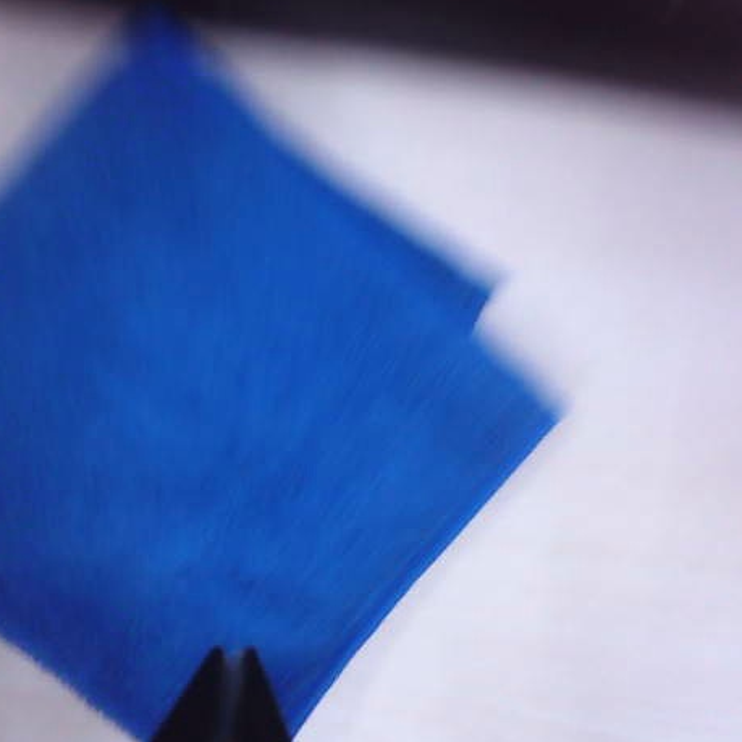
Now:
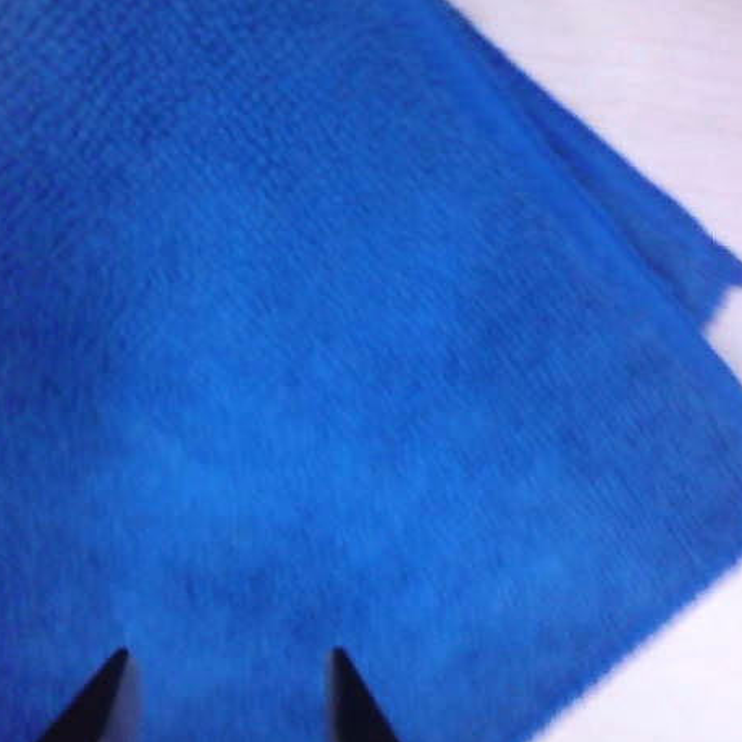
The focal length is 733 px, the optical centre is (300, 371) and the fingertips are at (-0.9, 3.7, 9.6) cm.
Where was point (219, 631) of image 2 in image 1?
[180, 518]
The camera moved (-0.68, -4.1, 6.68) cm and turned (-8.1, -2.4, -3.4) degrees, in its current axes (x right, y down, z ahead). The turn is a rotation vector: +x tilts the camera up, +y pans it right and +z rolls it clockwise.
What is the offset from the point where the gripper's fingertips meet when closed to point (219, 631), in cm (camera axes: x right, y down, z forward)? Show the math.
Same point in image 1: (180, 518)
Lens distortion: small
Corrected for the turn = (180, 518) rotated by (8.1, 2.4, 3.4) degrees = (208, 406)
Parallax in y = 406 − 631 = -225 px
Pixels from centre = 406 − 371 = 35 px
Depth = (focal length × move down − pixels from centre × move ahead) ÷ parallax = (733 × (-4.1) − 35 × 6.68) ÷ (-225) = (-3005.3 − 233.8) ÷ (-225) = -3239.1 ÷ (-225) = 14.4 cm
Right of the camera = (x − centre x) × depth ÷ focal length = (219 − 300) × 14.4 ÷ 733 = -1.6 cm
Down from the camera = (y − centre y) × depth ÷ focal length = (631 − 371) × 14.4 ÷ 733 = 5.1 cm
From the fingertips = (right, down, depth) − fingertips = (-1.6, 5.1, 14.4) − (-0.9, 3.7, 9.6) = (-0.7, 1.4, 4.8) cm
Would closing now pinch that exact spot? no
